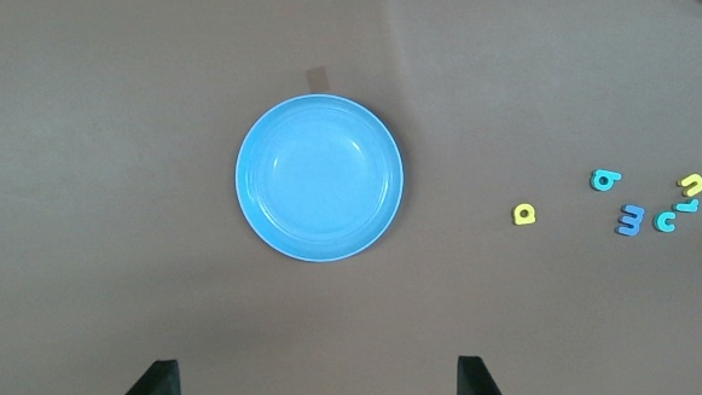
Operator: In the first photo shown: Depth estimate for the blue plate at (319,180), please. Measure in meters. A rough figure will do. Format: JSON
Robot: {"result_m": 0.57}
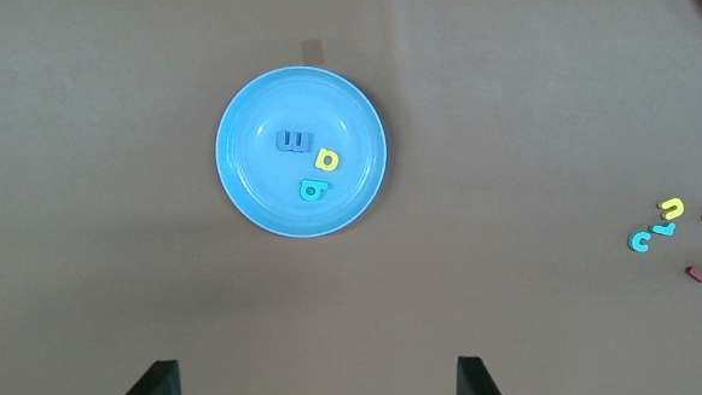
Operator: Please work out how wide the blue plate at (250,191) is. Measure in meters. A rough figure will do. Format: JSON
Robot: {"result_m": 0.20}
